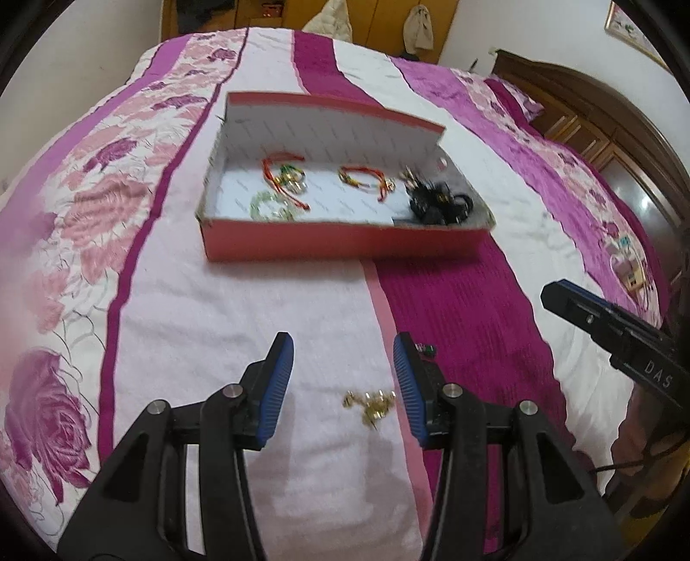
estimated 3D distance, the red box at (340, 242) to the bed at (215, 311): 4.0 in
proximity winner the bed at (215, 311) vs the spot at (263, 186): The bed at (215, 311)
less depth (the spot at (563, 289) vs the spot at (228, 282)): The spot at (563, 289)
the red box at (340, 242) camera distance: 7.7 in
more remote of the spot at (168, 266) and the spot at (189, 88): The spot at (189, 88)
